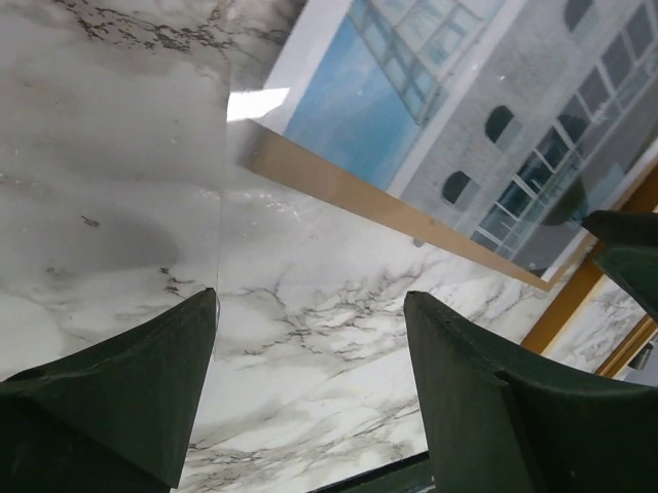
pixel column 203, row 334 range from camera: 132 mm.
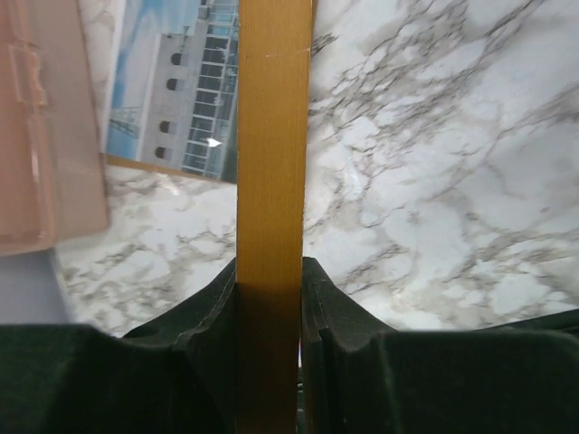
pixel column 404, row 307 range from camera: 419 mm.
